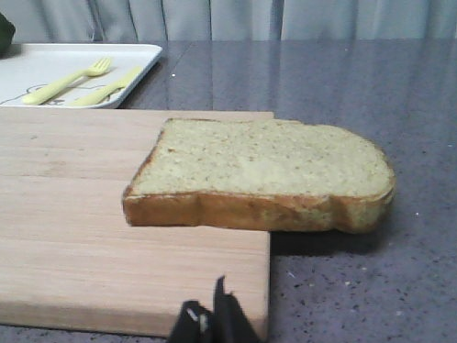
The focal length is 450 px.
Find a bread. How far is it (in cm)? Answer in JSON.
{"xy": [272, 174], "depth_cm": 25.1}
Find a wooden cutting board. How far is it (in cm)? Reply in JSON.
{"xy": [25, 242], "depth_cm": 23.2}
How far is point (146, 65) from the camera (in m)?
0.534
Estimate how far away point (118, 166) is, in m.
0.306
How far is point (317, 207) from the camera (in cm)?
22.6
